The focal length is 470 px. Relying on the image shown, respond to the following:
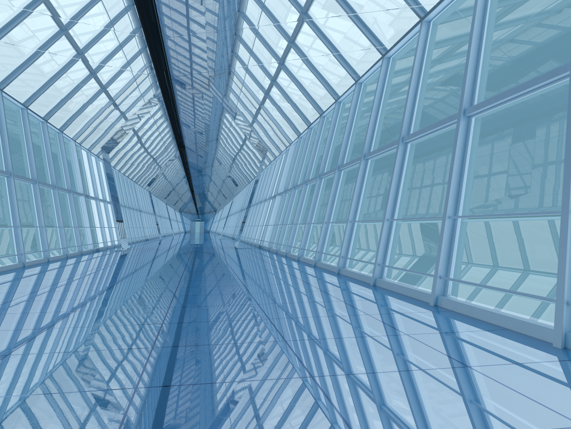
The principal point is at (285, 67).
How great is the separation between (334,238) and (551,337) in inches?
844

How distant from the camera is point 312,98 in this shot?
525 inches

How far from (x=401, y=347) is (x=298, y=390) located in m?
1.22

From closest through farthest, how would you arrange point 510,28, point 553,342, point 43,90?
point 553,342, point 43,90, point 510,28

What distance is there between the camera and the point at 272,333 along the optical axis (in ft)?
13.1

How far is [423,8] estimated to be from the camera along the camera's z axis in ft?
27.0

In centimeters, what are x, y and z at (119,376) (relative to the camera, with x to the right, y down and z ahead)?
(-101, 187, 287)

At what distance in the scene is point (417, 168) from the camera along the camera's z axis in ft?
103

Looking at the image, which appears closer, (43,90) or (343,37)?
(343,37)

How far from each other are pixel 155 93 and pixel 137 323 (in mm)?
6075

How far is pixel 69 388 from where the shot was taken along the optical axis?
2.66m

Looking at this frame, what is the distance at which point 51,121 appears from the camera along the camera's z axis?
646 inches

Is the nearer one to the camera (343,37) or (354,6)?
(354,6)

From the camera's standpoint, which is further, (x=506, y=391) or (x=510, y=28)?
(x=510, y=28)

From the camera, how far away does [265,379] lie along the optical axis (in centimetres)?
278

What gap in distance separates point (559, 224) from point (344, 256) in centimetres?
3695

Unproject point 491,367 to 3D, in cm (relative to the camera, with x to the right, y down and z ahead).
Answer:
(129, 188, 296)

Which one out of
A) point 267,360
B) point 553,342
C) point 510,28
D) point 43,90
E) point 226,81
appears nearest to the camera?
point 267,360

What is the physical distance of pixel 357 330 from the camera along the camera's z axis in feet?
13.2

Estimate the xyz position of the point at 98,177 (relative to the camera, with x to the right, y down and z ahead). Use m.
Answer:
(-8.09, 4.80, 20.49)

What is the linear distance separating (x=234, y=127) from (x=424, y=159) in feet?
69.4

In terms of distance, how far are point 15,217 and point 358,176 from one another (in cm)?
877

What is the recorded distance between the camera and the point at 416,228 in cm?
2905
